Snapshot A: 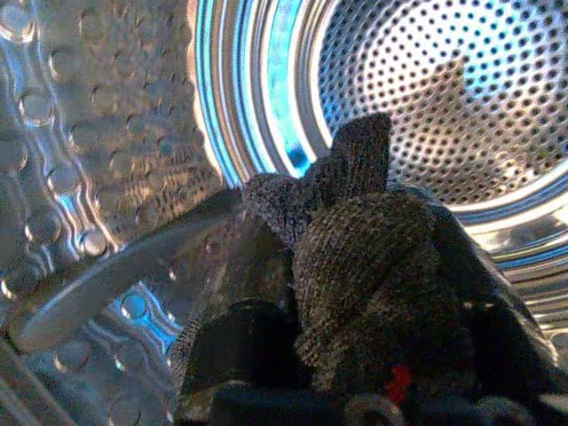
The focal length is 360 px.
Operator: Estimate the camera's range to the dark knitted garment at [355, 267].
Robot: roughly 5.6 cm
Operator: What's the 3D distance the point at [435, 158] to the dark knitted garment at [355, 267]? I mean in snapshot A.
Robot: roughly 44.9 cm
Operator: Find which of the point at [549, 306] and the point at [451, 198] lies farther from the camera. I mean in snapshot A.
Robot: the point at [451, 198]
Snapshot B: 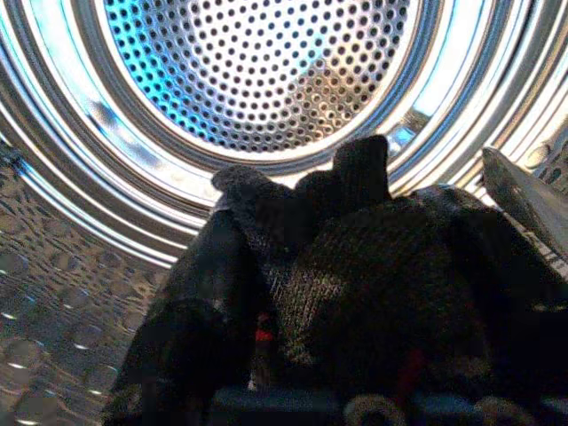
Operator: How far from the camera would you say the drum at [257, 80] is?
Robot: roughly 41.5 cm
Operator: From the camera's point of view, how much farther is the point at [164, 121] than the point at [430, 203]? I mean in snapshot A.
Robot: roughly 37.5 cm
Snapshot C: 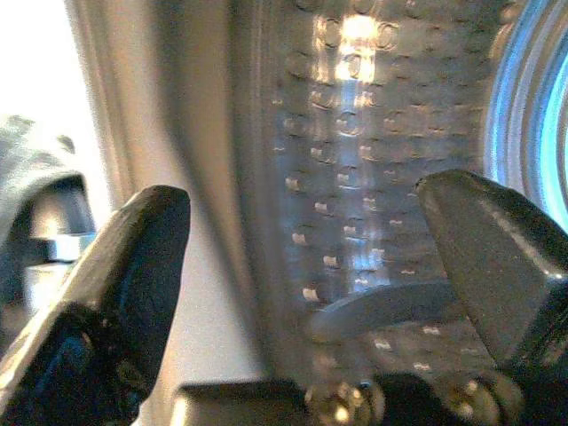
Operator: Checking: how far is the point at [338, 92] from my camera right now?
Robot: roughly 36.7 cm
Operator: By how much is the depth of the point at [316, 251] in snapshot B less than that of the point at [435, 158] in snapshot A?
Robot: 39.3 cm
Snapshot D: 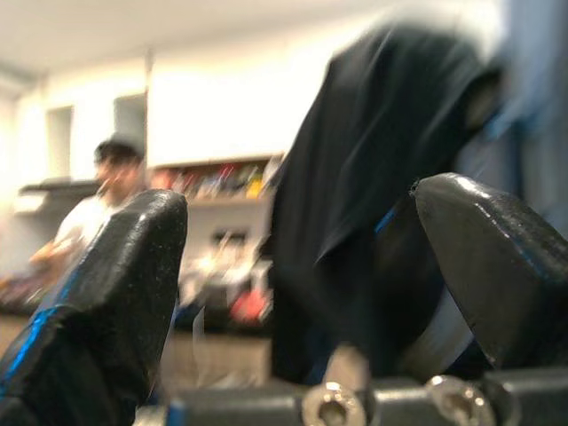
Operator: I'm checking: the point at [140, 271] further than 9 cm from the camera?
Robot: no
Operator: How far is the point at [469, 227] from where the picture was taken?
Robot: roughly 7.7 cm
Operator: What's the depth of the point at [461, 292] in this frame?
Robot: roughly 8.3 cm
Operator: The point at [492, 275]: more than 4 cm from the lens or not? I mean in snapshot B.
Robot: yes
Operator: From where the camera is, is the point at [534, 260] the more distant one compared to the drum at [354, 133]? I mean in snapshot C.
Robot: no
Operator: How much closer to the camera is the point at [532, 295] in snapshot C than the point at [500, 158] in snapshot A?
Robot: 36.9 cm
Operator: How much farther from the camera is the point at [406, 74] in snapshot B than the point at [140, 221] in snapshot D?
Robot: 31.4 cm
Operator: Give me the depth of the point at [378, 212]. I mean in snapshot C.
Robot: roughly 39.0 cm
